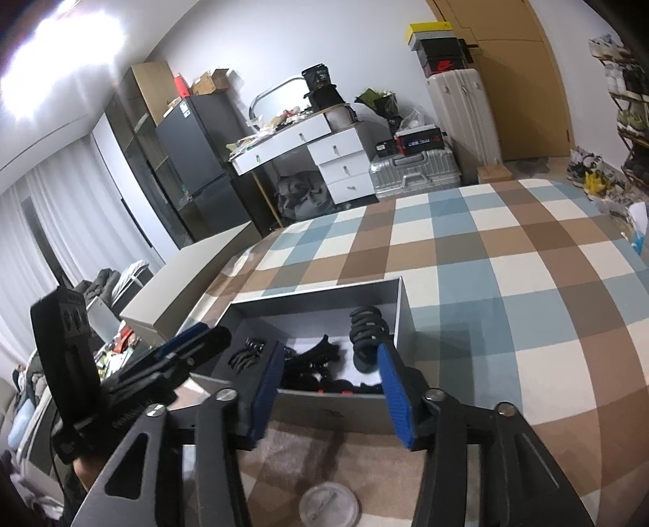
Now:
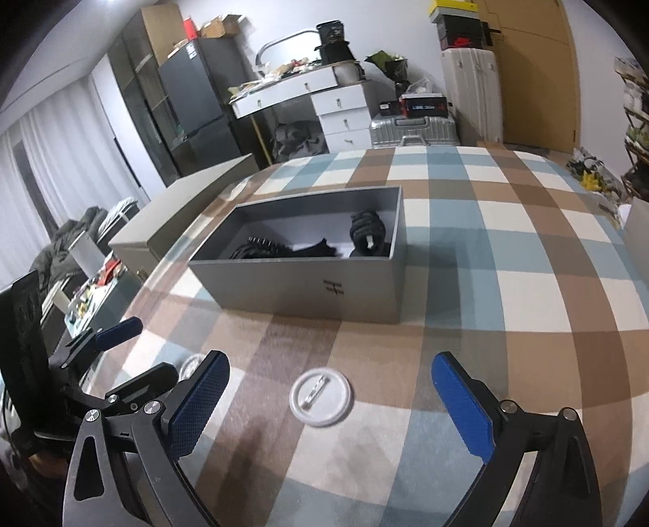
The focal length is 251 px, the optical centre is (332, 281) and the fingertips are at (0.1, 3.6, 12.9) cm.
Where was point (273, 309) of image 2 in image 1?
[278, 418]
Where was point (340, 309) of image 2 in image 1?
[344, 425]
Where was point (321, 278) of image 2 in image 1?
[320, 408]
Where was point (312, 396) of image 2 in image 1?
[321, 508]
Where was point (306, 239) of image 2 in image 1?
[308, 333]
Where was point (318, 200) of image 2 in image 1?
[313, 298]
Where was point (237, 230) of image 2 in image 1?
[236, 326]
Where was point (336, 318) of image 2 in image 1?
[342, 430]
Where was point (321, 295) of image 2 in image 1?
[323, 417]
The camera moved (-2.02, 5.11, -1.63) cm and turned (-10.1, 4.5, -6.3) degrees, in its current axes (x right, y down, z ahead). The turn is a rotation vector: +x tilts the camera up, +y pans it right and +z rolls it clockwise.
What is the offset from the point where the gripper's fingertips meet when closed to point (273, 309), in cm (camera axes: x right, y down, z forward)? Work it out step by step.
In image 1: (278, 418)
Lens distortion: too large to triangulate
Estimated depth ~ 21.4 cm
Right of the camera = (x - centre x) * depth / focal length = (273 - 332) * 21.4 / 251 = -5.0 cm
Down from the camera = (y - centre y) * depth / focal length = (309 - 281) * 21.4 / 251 = 2.4 cm
From the fingertips = (right, down, depth) - fingertips = (-5.0, 2.4, 21.4) - (0.1, 3.6, 12.9) = (-5.1, -1.2, 8.5) cm
Between the fingers? no
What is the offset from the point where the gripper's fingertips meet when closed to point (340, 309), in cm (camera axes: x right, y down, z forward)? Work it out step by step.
In image 1: (344, 425)
Lens distortion: too large to triangulate
Estimated depth ~ 18.6 cm
Right of the camera = (x - centre x) * depth / focal length = (340 - 332) * 18.6 / 251 = 0.6 cm
Down from the camera = (y - centre y) * depth / focal length = (309 - 281) * 18.6 / 251 = 2.1 cm
From the fingertips = (right, down, depth) - fingertips = (0.6, 2.1, 18.6) - (0.1, 3.6, 12.9) = (0.5, -1.5, 5.7) cm
Between the fingers? no
